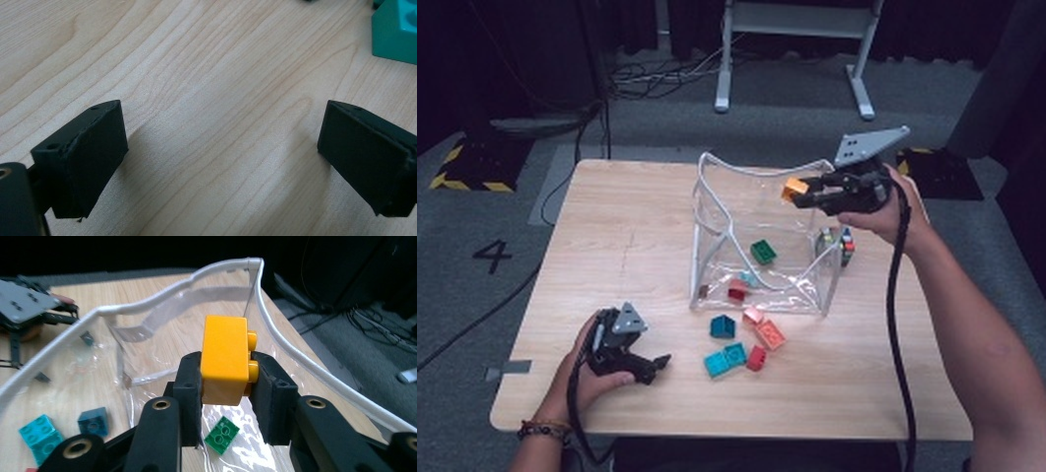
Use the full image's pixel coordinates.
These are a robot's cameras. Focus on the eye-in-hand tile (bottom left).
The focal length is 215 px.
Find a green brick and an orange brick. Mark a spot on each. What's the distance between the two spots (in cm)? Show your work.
Green brick: pixel (221, 434), depth ~ 29.8 cm
Orange brick: pixel (225, 359), depth ~ 9.0 cm
Difference in the image plane ~ 11.0 cm
Depth difference = 29.8 - 9.0 = 20.8 cm
Straight-line distance = sqrt(difference in the image plane**2 + depth difference**2) = sqrt(11.0**2 + 20.8**2) = 23.5 cm
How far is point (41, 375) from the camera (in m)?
0.323
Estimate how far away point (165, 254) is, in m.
1.083
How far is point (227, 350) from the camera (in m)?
0.093
